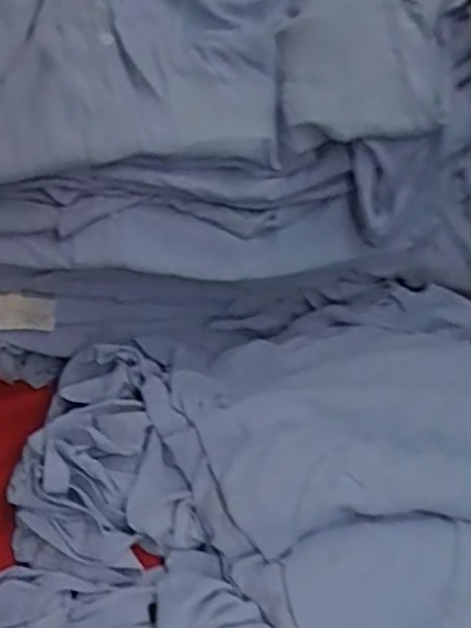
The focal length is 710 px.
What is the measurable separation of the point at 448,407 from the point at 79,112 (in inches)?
15.29

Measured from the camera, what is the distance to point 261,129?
0.655 metres

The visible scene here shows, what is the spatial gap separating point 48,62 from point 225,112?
0.531ft

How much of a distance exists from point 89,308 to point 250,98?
0.239m

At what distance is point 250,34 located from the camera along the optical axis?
715 mm

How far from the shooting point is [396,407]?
609mm

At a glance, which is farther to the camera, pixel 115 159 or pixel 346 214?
pixel 346 214

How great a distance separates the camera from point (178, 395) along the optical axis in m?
0.653

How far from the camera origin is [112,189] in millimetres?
636

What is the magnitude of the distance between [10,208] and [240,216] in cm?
20.7

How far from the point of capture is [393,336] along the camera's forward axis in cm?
69.9

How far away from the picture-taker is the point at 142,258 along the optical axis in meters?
0.661

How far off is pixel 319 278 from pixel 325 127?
0.140 meters

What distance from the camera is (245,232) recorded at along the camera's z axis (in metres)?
0.684

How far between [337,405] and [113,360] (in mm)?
219

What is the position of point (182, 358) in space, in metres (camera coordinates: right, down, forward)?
(-0.054, 0.047, 0.713)

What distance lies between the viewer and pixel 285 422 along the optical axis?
1.967 ft

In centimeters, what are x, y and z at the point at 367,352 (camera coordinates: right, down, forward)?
(11.7, 4.0, 67.7)

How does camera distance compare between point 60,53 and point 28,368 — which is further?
point 28,368

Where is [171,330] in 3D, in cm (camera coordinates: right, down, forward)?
(-7.0, 2.1, 76.4)

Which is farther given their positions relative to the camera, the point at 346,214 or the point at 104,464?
the point at 346,214
